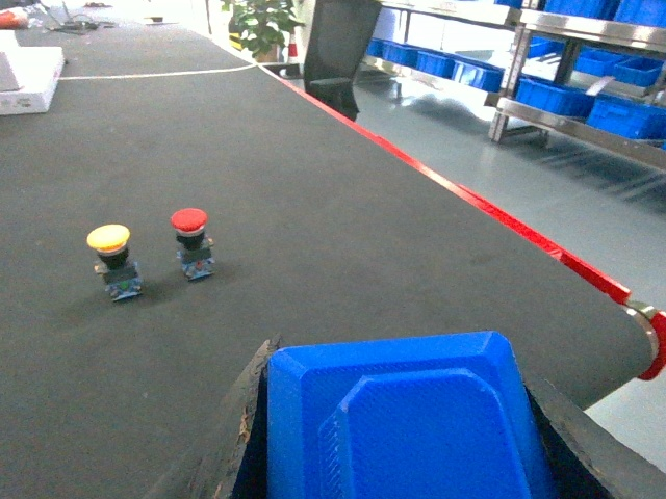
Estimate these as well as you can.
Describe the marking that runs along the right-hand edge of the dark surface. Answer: A long red stripe
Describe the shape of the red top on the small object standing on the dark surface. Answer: The red top is round, like a flat disc.
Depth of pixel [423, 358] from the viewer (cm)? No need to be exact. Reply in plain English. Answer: Relative to the camera, pixel [423, 358] sits at a depth of 7 cm.
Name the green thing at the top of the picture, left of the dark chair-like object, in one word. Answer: Plant
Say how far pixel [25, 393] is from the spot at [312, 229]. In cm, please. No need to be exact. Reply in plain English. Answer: Measured point to point, pixel [25, 393] and the spot at [312, 229] are 37 cm apart.
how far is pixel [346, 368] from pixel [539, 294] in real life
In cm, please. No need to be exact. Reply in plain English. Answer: A string stretched from pixel [539, 294] to pixel [346, 368] would measure 51 cm.
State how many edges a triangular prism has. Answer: Nine edges
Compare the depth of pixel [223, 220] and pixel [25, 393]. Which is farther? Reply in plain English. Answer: Of pixel [223, 220] and pixel [25, 393], the one sitting further away is pixel [223, 220].
